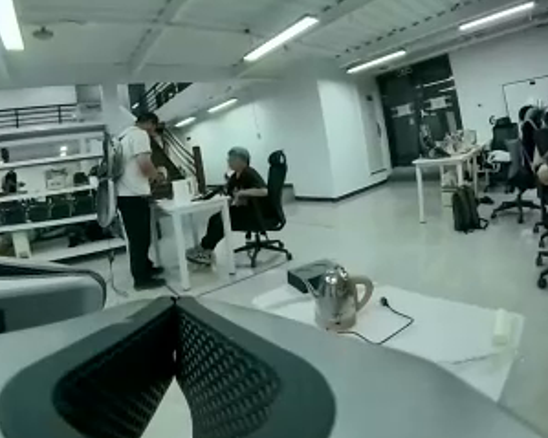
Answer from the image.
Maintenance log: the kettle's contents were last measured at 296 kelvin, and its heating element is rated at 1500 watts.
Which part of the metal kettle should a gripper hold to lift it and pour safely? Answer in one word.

Handle

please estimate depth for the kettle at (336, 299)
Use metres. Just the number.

1.07

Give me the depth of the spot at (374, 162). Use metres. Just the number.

6.23

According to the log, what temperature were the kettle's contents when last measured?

296 kelvin

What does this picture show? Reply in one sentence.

A gripper camera looks out over a bright workshop or office space, with a metal kettle on a white table nearby and two people at a desk further back.

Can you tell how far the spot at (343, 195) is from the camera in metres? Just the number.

5.67

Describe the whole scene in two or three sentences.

The dark textured jaws of a gripper fill the bottom of the view, just in front of a white table holding a shiny kettle, a dark box and a black cable. Behind it, one person stands and another sits in an office chair at a small white desk, next to open shelves. More desks, office chairs and a dark backpack on the floor are on the right, under strip lights on the ceiling.

